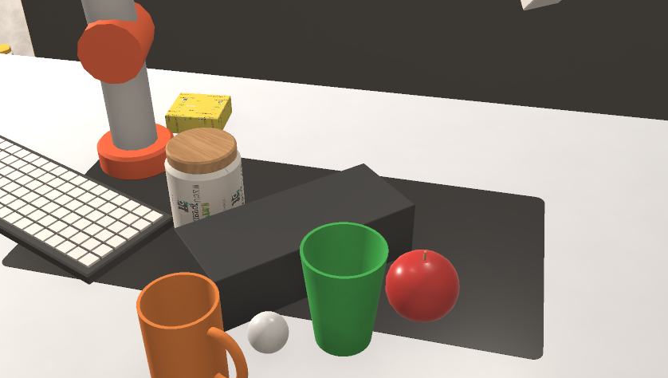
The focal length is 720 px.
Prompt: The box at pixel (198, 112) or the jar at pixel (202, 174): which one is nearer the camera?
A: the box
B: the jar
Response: B

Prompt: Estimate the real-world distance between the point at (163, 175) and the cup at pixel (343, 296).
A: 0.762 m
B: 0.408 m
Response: B

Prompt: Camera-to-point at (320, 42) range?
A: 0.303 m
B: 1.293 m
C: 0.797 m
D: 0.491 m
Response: B

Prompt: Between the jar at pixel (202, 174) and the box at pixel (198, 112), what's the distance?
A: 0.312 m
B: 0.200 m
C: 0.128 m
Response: A

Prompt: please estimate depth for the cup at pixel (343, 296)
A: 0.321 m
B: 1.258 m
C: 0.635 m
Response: C

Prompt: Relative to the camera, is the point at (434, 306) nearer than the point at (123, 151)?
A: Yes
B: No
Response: A

